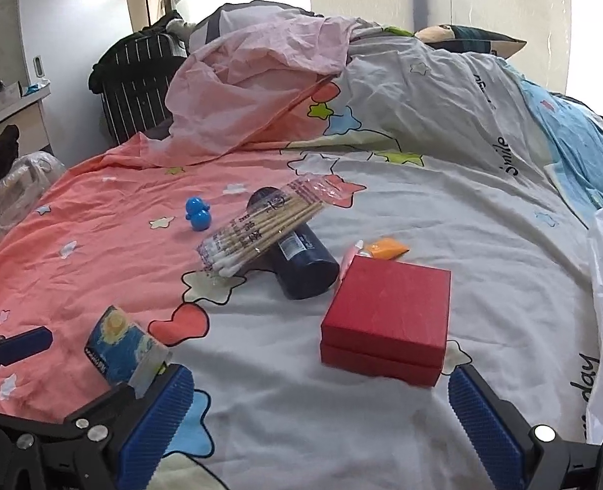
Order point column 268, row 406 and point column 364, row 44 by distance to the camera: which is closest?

Point column 268, row 406.

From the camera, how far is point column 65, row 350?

Looks like 196 mm.

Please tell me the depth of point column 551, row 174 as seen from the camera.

About 351 mm from the camera.

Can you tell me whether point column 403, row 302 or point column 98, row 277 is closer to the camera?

The nearer one is point column 403, row 302.

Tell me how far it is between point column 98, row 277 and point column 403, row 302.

~286 mm

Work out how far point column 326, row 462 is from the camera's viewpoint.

Somewhere near 126 mm.

